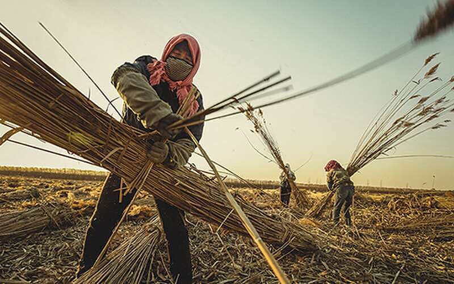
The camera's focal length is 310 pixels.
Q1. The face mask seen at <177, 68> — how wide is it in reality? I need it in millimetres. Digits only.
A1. 165

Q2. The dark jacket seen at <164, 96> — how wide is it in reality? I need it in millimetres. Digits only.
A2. 470

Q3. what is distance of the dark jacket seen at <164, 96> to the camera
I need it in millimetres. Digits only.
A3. 2025

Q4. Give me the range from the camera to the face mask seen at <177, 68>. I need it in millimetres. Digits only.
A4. 1982

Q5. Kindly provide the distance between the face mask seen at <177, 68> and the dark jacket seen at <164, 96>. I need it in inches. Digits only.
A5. 7.9

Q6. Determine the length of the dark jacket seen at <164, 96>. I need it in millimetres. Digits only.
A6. 703

